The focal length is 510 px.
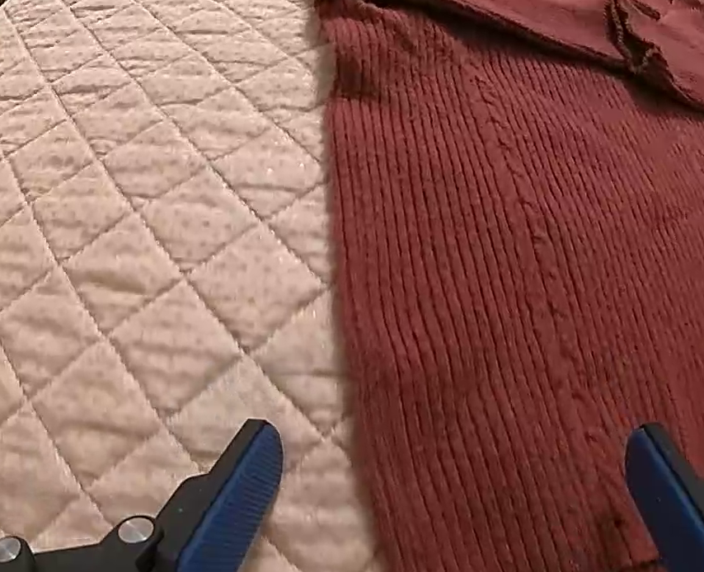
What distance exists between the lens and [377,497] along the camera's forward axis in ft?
0.37

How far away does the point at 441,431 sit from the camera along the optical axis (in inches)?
4.69

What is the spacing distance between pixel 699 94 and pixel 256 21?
22.5 cm

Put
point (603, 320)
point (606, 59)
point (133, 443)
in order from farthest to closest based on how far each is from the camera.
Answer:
point (606, 59) > point (603, 320) > point (133, 443)

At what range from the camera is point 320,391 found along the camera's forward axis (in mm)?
129

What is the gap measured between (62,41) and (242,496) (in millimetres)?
211

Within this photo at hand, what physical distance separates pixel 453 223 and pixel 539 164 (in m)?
0.05

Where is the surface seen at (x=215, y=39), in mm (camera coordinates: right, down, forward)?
(-62, -102, 192)

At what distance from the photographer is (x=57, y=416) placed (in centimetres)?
11.7

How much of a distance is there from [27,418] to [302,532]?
0.08 m

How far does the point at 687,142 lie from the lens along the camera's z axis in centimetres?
19.4

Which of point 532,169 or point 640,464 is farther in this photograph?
point 532,169

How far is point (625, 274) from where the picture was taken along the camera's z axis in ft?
0.49

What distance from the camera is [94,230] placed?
145mm

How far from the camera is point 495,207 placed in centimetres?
15.5

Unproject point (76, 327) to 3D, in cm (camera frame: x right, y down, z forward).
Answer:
(-7.9, 1.1, 12.9)

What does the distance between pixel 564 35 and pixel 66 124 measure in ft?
0.72

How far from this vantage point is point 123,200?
151 mm

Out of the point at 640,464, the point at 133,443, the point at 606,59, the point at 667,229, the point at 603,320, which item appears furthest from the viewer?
the point at 606,59

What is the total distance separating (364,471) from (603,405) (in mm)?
68

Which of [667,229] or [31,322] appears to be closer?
[31,322]

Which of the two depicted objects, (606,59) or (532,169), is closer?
(532,169)

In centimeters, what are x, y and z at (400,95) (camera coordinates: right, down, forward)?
(1.6, -6.9, 17.5)
